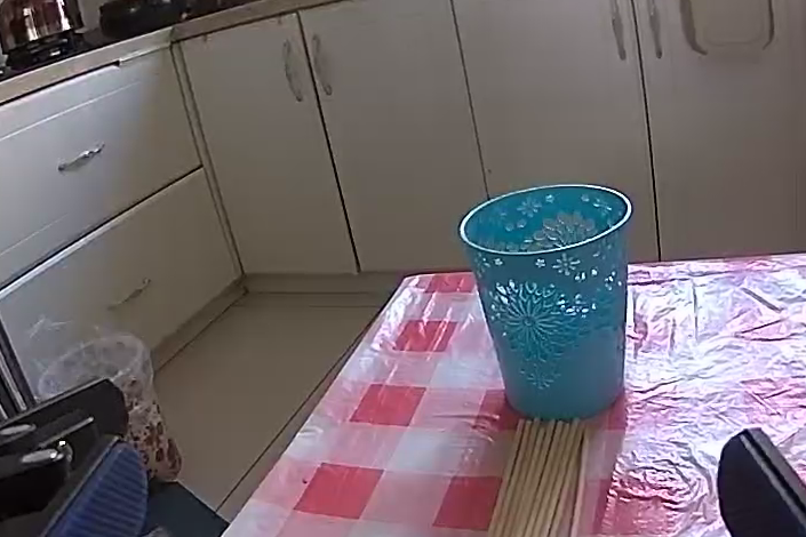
Measured from the camera, what are the coordinates of the kettle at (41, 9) along x right, y down, z forward? Please use inches.
=> [-39.1, -23.7, 59.6]
